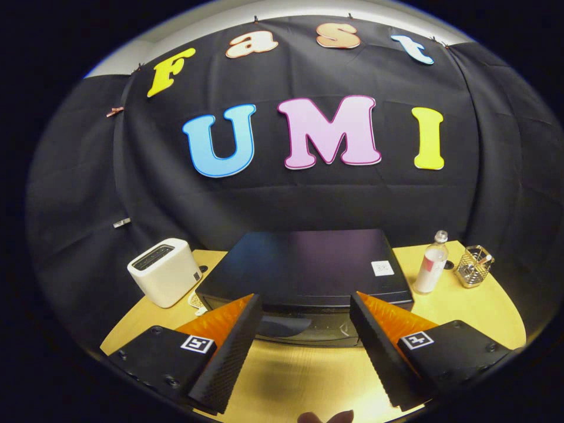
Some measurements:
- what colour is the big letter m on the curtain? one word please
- pink
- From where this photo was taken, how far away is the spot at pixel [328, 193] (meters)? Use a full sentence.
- The distance from the camera to the spot at pixel [328, 193] is 0.735 m.
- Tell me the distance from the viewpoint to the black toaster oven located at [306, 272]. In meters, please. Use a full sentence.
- From the lens, the black toaster oven located at [306, 272] is about 0.290 m away.
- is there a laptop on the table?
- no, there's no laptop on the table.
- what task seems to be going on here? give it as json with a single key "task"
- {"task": "moving an open two-fingered gripper towards the black appliance on the table"}
